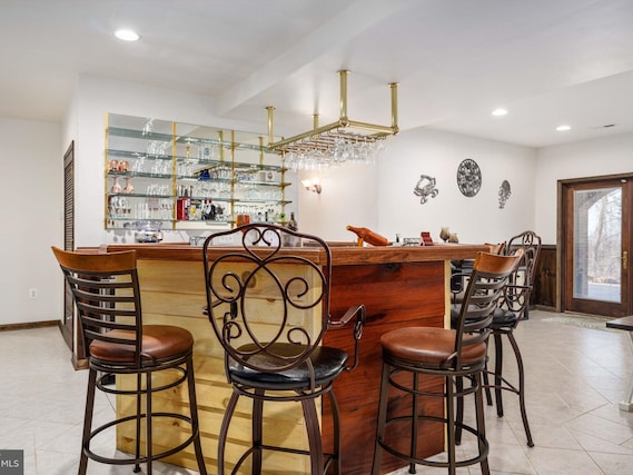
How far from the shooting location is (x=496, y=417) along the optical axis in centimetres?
288

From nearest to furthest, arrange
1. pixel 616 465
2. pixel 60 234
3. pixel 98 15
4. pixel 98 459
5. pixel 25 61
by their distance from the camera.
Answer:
pixel 98 459
pixel 616 465
pixel 98 15
pixel 25 61
pixel 60 234

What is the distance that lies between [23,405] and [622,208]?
7.53 m

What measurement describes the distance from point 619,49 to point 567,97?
6.79 feet

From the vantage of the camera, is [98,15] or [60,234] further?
[60,234]

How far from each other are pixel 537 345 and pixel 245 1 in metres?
4.44

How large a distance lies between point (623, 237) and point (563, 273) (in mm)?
991

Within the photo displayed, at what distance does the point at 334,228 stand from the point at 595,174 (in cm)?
405

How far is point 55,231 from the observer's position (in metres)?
5.74

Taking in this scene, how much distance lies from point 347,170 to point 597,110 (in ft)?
10.0

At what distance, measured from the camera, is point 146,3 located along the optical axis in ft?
8.83

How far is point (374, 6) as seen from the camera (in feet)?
8.41

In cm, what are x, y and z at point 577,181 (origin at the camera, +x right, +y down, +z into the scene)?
(408, -87, 701)

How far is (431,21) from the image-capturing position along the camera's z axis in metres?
2.54

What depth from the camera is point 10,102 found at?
188 inches

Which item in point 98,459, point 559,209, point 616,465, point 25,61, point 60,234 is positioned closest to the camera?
point 98,459

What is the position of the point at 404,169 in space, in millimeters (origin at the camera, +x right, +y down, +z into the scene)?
(1168, -904, 5908)

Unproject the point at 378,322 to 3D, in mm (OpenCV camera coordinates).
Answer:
(292, 399, 2085)

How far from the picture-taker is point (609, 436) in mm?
2650

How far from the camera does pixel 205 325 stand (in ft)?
6.87

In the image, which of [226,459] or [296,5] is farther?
[296,5]

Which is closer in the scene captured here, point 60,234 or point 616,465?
point 616,465

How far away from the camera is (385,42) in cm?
281
